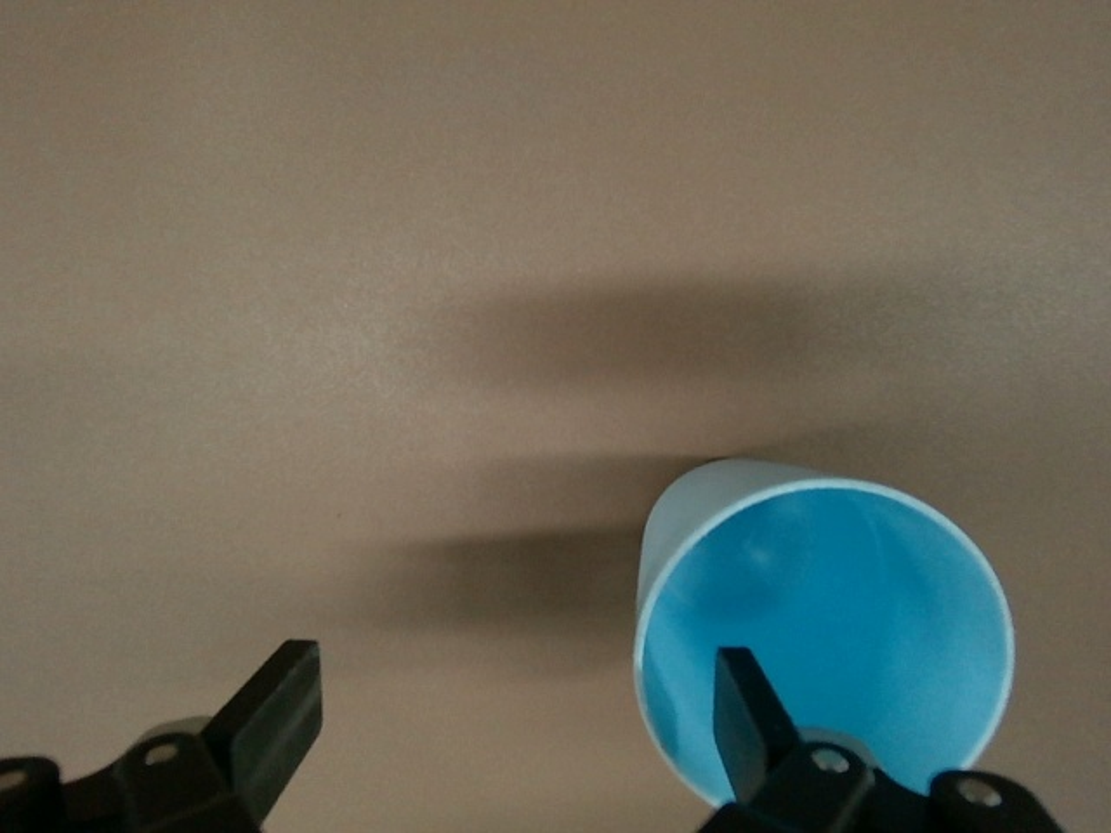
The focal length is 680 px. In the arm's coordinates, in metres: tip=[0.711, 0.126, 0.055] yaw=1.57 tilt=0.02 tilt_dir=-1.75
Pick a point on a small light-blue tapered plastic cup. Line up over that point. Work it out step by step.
Small light-blue tapered plastic cup: pixel (870, 611)
Where the gripper would land: (534, 596)
Offset right in the image ≈ 0.096 m
Offset up in the image ≈ 0.007 m (as if seen from straight overhead; perspective puts the point's pixel below the landing spot)
Image right, in the arm's axes = (cos(yaw), sin(yaw)) = (cos(1.57), sin(1.57)) = (0.001, 1.000)
Image up, in the arm's axes = (-sin(yaw), cos(yaw)) = (-1.000, 0.001)
Move = offset right * image right + offset up * image up = 0.096 * (0.001, 1.000) + 0.007 * (-1.000, 0.001) = (-0.007, 0.096) m
Target = tip + move = (0.711, 0.126) + (-0.007, 0.096) = (0.704, 0.222) m
Length of the move = sqrt((-0.007)^2 + 0.096^2) = 0.096 m
Lined up before moving (within 0.02 m)? 0.096 >= 0.02, so no
